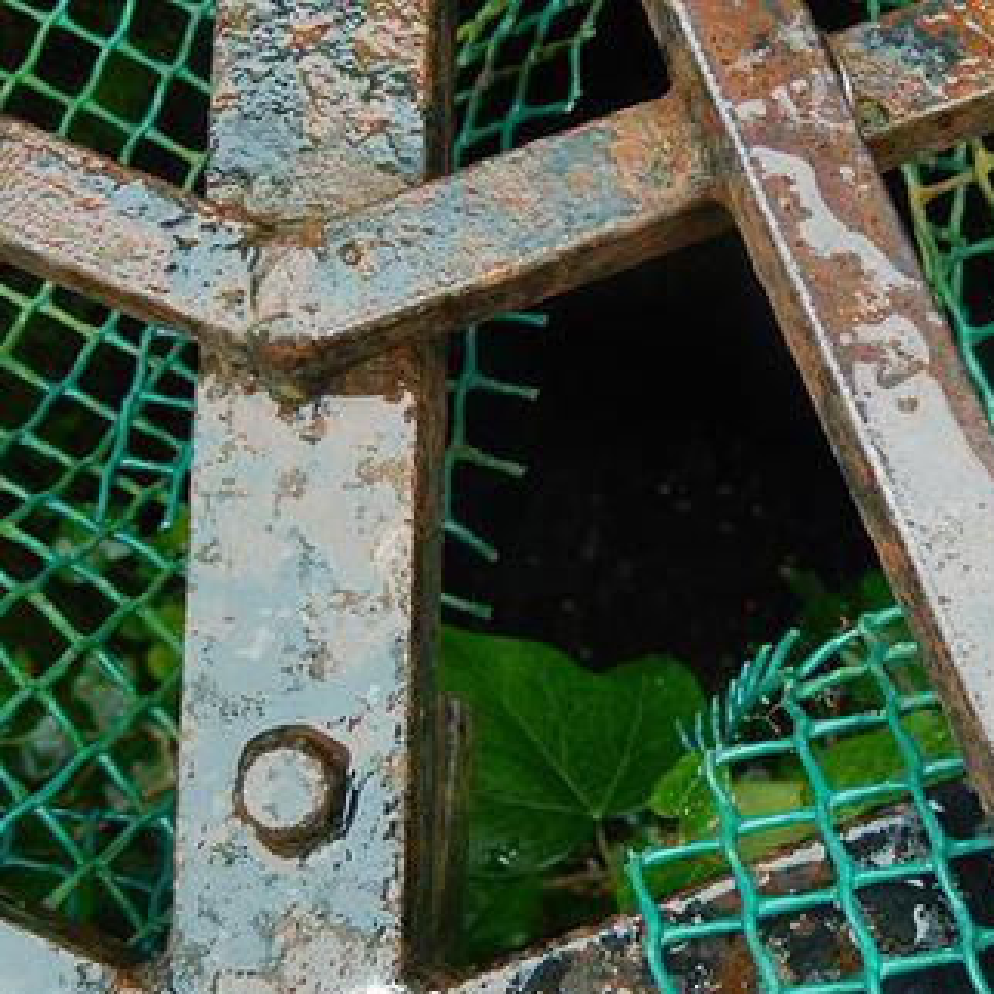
- will need to grip the ivy leaf at (x=560, y=742), how wide is it
- 5.2 centimetres
- Do you know how wide the metal bolt is?
- 2.1 centimetres
- Which one is deeper in the image, the metal bolt or the ivy leaf at (x=560, y=742)?
- the ivy leaf
- Not the pixel distance, the real one: how far is the metal bolt at (x=294, y=788) from the ivy leaf at (x=560, y=742)?
- 14.6 centimetres
